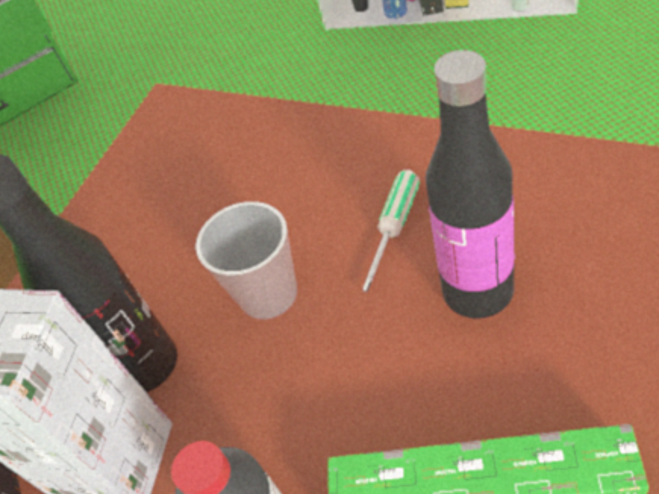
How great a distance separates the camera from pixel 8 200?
1.535ft

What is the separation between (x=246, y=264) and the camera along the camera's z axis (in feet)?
2.166

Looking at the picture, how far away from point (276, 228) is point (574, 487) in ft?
0.997

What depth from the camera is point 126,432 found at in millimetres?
535

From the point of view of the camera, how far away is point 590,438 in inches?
19.04

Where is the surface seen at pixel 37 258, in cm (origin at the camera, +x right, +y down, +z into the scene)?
(-18.7, 0.8, 50.2)

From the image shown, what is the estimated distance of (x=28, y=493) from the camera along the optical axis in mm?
591

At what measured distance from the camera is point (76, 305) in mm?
527

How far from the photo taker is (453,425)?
55.1cm

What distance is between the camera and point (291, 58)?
2297 millimetres

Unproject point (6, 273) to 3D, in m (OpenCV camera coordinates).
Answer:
(-0.771, 0.065, 1.883)
